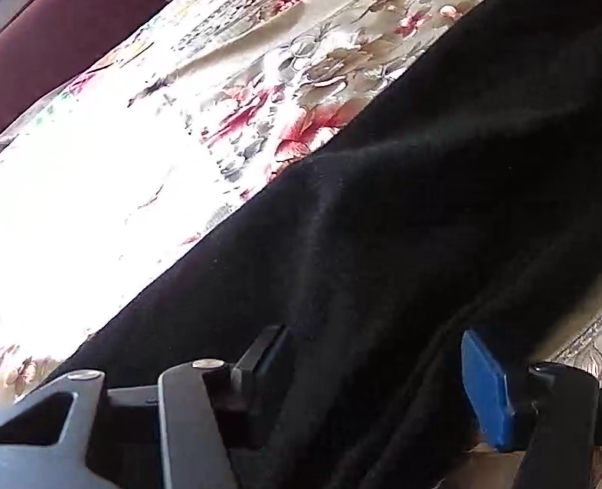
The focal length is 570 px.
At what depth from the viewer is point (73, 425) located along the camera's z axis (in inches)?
3.18

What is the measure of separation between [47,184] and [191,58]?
263 millimetres

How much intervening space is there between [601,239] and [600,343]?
0.039m

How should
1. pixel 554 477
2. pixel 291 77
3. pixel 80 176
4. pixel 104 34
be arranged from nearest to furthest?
pixel 554 477 → pixel 291 77 → pixel 80 176 → pixel 104 34

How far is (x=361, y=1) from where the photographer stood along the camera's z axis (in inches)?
20.76

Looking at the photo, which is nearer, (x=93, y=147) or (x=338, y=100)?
(x=338, y=100)

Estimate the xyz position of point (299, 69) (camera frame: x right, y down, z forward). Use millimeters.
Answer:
(-3, -152, 482)

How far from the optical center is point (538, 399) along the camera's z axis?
0.088 meters

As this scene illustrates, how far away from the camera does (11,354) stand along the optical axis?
41.2cm

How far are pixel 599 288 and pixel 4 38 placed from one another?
2.327 meters

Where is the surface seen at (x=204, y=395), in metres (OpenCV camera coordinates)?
(-0.017, 0.025, 0.093)

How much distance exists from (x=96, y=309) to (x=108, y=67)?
0.887 m

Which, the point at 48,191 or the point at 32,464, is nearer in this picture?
the point at 32,464

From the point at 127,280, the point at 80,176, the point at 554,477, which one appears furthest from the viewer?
the point at 80,176

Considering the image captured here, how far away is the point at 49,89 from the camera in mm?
2010

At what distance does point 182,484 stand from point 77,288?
0.397 metres

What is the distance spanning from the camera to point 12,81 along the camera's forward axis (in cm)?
196.4

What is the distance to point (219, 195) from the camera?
1.289 feet

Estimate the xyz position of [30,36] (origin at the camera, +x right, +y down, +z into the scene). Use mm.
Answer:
(-1088, -784, 1958)

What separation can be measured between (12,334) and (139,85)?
439mm

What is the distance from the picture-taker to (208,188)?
1.357 feet

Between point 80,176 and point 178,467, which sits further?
point 80,176

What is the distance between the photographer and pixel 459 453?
0.148m
